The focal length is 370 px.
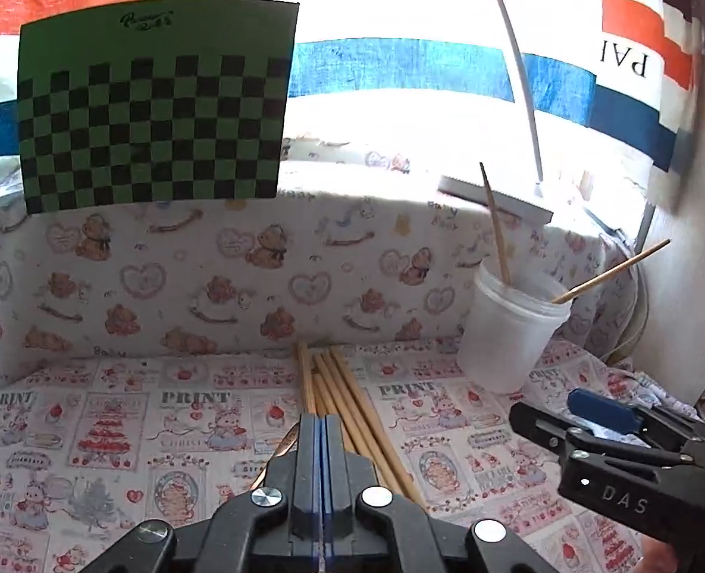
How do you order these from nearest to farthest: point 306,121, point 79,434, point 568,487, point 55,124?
point 568,487 → point 55,124 → point 79,434 → point 306,121

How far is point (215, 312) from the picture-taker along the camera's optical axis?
27.9 centimetres

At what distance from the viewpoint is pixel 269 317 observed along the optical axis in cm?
29.9

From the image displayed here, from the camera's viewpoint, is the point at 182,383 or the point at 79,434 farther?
the point at 182,383

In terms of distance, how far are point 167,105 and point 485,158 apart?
14.63 inches

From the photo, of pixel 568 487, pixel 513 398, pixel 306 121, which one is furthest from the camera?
pixel 306 121

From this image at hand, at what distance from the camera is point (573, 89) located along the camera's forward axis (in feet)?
0.91

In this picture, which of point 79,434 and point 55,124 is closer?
point 55,124

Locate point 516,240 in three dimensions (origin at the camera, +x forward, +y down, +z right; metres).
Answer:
(0.346, -0.050, 0.168)

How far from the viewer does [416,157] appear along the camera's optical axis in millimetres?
392

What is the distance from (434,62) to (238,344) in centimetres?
36.0

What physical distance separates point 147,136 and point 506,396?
357mm

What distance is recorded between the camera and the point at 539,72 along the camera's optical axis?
0.29 m

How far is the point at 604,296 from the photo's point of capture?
466mm

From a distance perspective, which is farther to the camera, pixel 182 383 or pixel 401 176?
pixel 401 176

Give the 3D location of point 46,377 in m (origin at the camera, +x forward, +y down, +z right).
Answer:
(0.221, 0.069, -0.257)

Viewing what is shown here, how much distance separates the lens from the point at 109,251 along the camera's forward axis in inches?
8.72

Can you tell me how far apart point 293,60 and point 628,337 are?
581mm

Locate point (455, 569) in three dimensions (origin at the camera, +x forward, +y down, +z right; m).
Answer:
(0.057, 0.057, 0.024)

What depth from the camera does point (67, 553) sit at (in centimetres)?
11.3

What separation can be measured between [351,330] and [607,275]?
24.2 centimetres

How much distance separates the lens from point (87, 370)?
0.792 ft

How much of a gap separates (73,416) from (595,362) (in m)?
0.54
